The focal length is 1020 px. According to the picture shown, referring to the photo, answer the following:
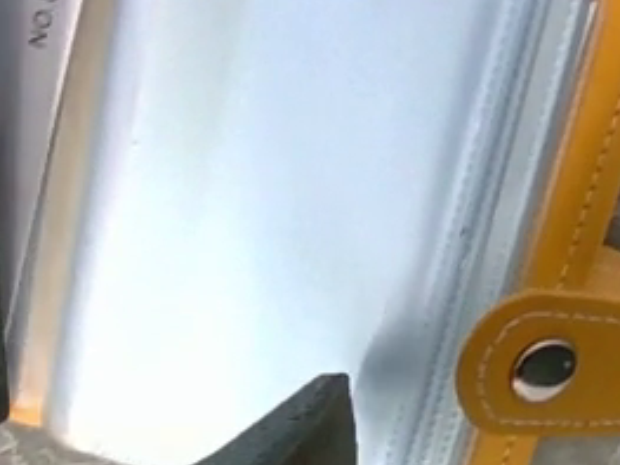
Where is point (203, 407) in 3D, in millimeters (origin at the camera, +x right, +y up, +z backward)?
(-16, -28, -171)

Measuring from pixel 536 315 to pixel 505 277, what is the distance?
0.021 m

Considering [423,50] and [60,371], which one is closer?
[423,50]

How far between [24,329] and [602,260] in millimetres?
95

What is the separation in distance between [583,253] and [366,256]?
33mm

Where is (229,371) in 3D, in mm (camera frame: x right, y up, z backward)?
(-12, -22, -168)

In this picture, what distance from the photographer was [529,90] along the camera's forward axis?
14.5 cm

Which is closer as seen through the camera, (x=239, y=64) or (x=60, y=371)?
(x=239, y=64)

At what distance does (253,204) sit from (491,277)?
0.038 metres

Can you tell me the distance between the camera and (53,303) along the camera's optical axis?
177 millimetres

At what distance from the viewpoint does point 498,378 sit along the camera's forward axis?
0.135m

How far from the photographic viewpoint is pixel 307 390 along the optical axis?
14.0 centimetres

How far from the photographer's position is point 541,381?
136 millimetres

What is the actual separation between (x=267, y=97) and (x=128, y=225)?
3.1cm

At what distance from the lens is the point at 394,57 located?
0.150m

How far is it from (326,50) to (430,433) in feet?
0.199

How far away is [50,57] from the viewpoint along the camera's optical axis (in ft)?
0.552

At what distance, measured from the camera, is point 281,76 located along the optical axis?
0.510 feet

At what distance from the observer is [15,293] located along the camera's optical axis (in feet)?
0.586

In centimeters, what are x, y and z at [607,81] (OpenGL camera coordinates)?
(4.3, 2.2, -14.3)

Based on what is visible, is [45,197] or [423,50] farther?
[45,197]
